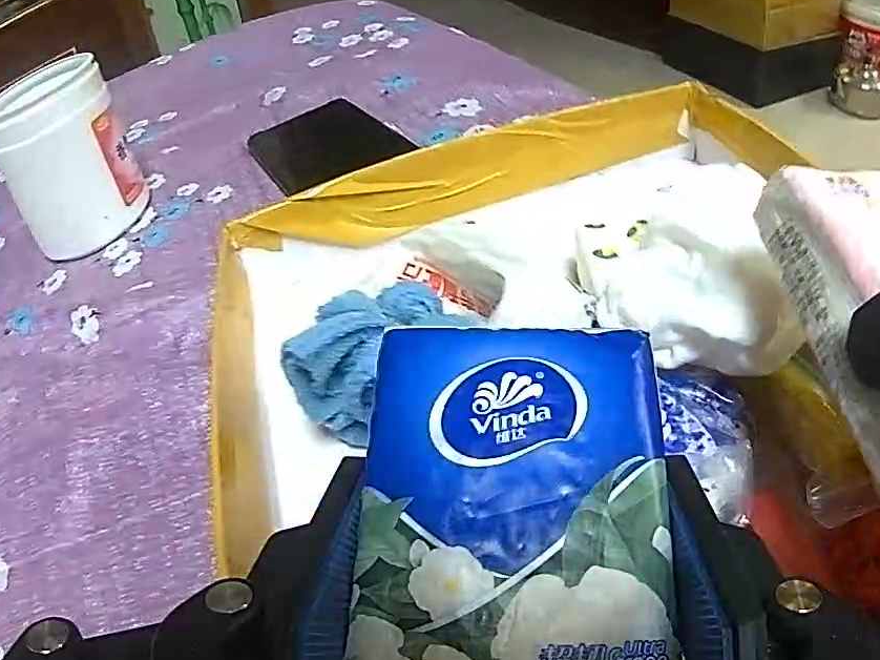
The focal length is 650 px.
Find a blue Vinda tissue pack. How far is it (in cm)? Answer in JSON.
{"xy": [519, 509], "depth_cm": 9.7}
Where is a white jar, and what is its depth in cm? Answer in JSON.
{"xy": [67, 157], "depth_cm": 30.5}
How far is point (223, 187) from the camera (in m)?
0.38
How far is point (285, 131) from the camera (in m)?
0.41
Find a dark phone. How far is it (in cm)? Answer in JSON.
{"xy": [325, 141], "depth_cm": 39.2}
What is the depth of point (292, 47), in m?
0.56
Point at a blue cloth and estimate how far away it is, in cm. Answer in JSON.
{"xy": [351, 356], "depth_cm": 19.0}
